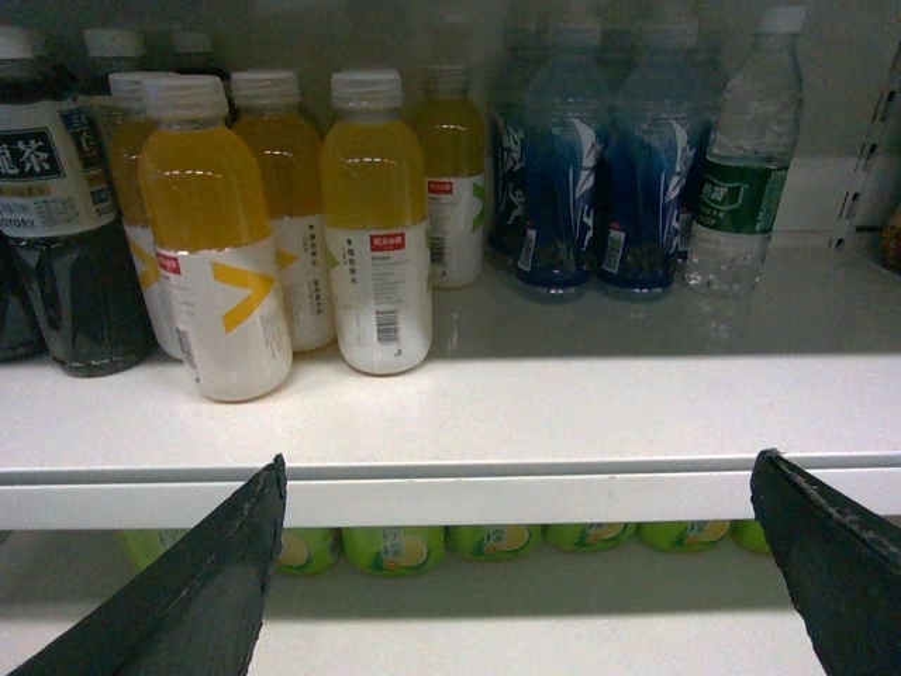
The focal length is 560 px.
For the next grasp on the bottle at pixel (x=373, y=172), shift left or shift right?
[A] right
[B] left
B
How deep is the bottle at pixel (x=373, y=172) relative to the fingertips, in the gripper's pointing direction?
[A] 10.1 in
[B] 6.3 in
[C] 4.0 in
A
